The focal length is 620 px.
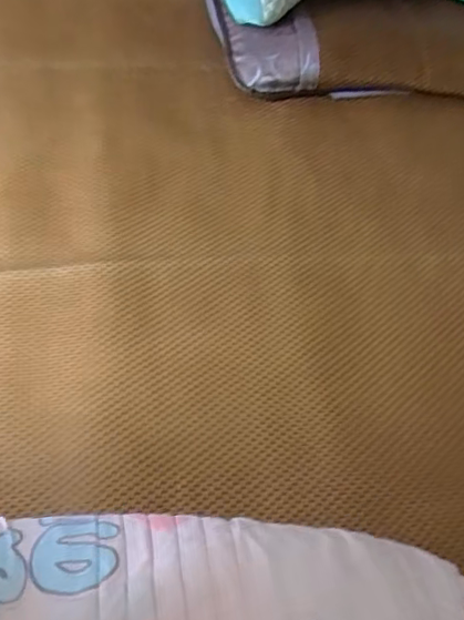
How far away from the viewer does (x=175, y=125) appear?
94.8cm

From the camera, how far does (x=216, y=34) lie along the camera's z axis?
1033 mm

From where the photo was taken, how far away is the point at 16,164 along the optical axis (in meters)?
0.92

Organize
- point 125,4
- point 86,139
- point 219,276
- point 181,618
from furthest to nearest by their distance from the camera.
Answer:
point 125,4 → point 86,139 → point 219,276 → point 181,618

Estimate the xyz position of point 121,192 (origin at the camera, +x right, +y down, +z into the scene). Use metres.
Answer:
(-0.158, -0.169, 0.880)

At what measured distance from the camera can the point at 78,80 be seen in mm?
1028

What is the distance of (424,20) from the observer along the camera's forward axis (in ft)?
3.63

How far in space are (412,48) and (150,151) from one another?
1.679 ft

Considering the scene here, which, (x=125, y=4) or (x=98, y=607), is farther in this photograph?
(x=125, y=4)

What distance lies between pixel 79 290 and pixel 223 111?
402 mm

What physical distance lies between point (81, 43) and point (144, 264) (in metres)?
0.43

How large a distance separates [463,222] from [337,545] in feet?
1.78

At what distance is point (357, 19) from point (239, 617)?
0.98 m

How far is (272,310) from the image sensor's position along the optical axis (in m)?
0.83

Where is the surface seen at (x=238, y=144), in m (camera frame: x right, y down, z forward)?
(0.010, -0.257, 0.952)

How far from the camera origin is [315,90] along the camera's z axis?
103.4cm

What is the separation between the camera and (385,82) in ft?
3.44

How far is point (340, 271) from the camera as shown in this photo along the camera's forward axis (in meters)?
0.85

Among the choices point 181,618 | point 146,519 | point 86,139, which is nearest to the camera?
point 181,618

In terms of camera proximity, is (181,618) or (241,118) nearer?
(181,618)

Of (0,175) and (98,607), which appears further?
(0,175)

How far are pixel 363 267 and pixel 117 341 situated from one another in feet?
1.14

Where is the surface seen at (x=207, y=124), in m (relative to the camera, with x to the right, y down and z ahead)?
(-0.038, -0.292, 0.965)
